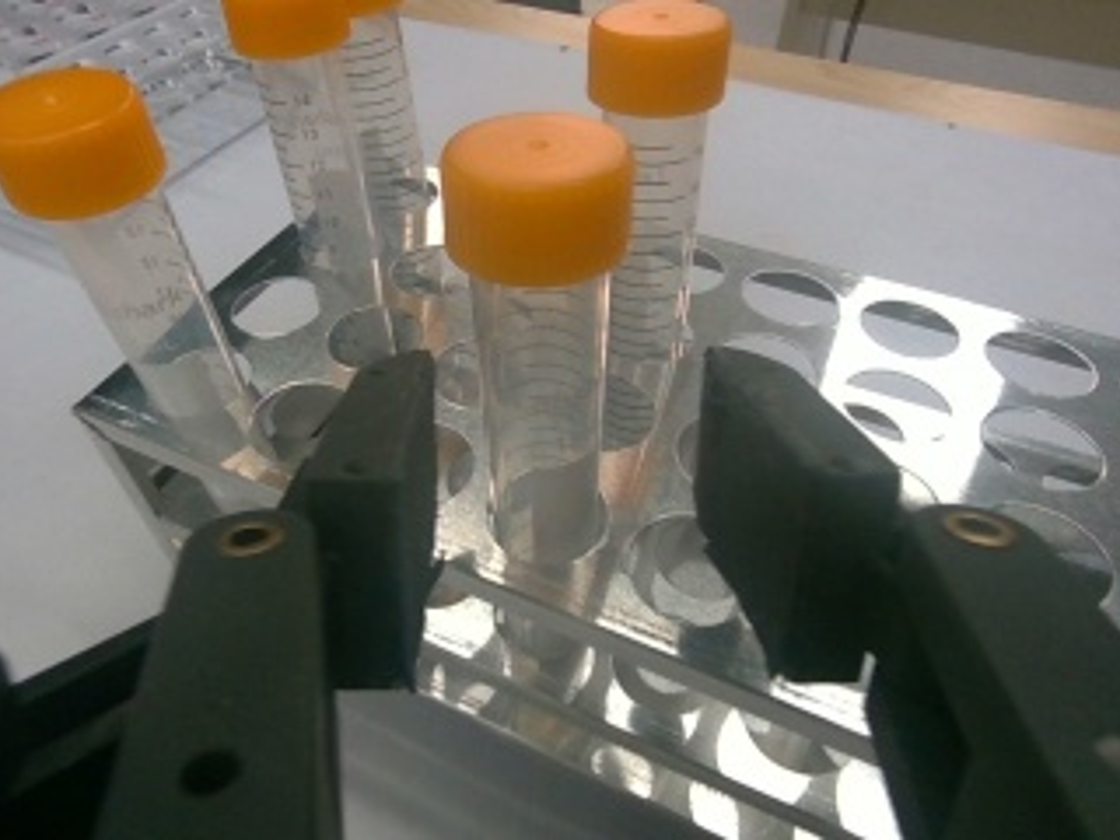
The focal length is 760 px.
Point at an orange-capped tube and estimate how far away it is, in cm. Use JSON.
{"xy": [537, 166], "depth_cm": 7.4}
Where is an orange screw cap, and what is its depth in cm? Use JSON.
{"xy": [659, 40], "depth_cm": 10.4}
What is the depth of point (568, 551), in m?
0.111
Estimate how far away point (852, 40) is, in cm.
135.1
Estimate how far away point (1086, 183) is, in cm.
32.0
